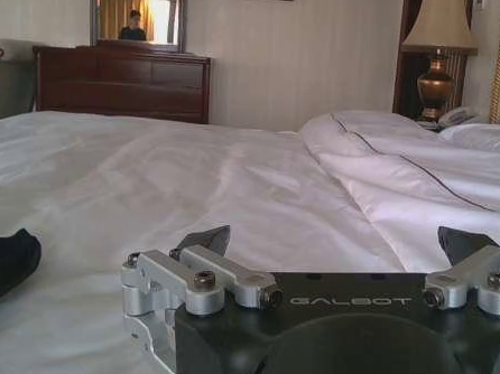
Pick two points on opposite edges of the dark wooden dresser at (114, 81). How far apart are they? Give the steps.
Real span ≈ 110.1 cm
Endpoints: (37, 76), (208, 89)
Apparent span = √((208 - 37)² + (89 - 76)²) = 171 px
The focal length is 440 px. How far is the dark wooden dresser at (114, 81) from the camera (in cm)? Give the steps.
Distance from the camera = focal length × real span / apparent span = 440 × 110.1 / 171 = 283.3 cm
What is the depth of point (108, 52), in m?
2.92
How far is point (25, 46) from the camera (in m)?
2.78
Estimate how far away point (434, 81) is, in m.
2.44
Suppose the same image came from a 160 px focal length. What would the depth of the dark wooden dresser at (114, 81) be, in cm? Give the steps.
Distance from the camera = focal length × real span / apparent span = 160 × 110.1 / 171 = 103.0 cm
